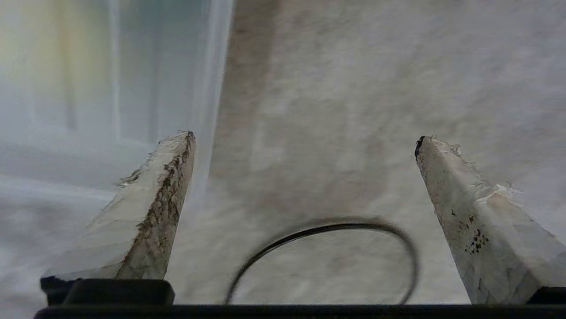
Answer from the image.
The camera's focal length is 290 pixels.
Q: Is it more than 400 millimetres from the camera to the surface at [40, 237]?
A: No
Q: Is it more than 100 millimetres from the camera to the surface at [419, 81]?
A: Yes
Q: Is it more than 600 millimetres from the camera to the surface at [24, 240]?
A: No
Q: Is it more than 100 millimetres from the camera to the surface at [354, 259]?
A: Yes
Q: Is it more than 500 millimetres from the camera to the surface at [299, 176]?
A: No
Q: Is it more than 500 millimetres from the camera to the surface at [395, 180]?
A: No
